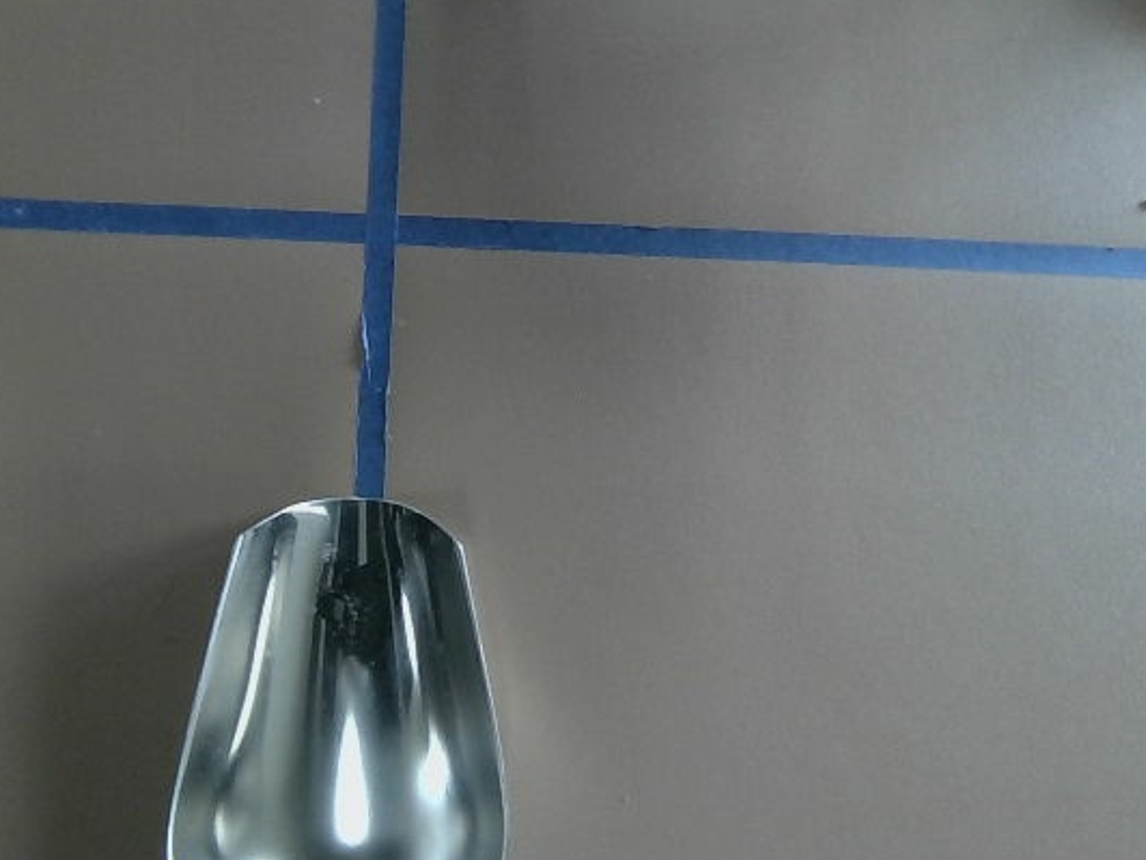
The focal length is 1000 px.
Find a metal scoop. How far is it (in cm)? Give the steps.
Position in the image: (337, 833)
Edge pixels: (186, 743), (496, 743)
Apparent span = 496 - 186 = 310 px
True span ≈ 9.3 cm
Depth = focal length × true span / apparent span = 1000 × 9.3 / 310 = 30.0 cm
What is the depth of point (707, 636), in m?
0.332
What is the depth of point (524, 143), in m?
0.332
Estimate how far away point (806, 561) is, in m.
0.333
